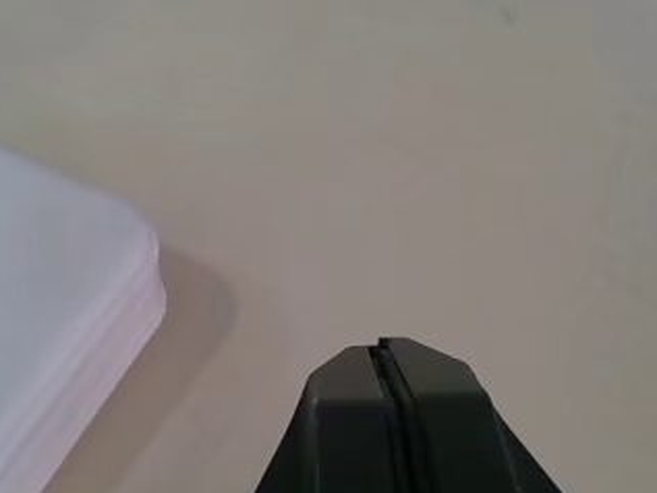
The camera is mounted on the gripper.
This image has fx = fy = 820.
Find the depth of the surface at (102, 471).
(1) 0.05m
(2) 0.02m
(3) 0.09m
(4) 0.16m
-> 4
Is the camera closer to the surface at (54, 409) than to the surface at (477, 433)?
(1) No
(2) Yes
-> 1
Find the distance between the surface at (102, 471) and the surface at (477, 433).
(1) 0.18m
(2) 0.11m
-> 2
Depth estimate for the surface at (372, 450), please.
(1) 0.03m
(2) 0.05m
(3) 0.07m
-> 3
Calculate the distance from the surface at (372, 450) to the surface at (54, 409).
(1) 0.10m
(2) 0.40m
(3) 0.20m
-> 1
